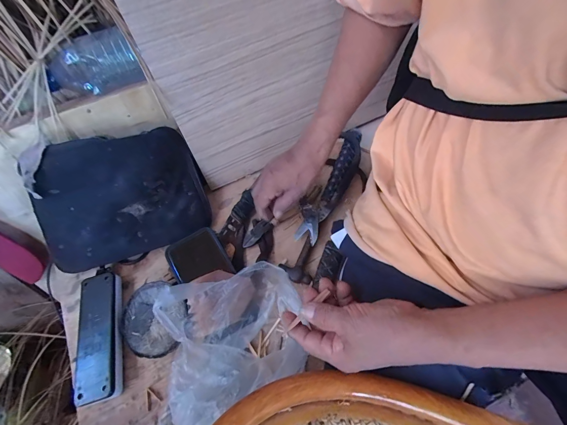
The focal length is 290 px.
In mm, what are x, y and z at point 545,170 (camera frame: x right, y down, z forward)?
(174, -28, 191)

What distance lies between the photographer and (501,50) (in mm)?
170

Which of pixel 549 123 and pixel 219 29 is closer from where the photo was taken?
pixel 549 123

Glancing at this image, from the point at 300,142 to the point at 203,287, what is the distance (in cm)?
23.5

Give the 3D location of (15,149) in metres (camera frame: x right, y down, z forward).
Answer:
(-0.390, -0.092, 0.418)

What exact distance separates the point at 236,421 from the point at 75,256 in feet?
1.15

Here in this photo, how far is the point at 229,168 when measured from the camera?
1.685ft

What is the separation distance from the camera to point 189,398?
1.051 feet

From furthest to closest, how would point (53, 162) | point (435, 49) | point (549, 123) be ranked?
point (53, 162) > point (435, 49) > point (549, 123)

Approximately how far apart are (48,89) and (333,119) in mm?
419

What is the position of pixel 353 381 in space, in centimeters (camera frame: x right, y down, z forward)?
(6.6, 16.2, 27.4)

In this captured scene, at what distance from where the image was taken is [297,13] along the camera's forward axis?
0.43 m

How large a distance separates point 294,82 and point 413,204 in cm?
30.1

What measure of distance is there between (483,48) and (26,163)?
0.51m

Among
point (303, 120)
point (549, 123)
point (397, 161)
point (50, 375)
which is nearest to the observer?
point (549, 123)

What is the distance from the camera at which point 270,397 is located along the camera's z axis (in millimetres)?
265

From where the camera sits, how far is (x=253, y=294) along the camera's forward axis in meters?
0.40

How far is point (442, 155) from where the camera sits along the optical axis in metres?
0.26

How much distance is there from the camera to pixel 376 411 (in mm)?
269

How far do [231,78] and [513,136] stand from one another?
14.66 inches

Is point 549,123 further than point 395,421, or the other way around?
point 395,421

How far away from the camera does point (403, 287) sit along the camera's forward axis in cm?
29.6
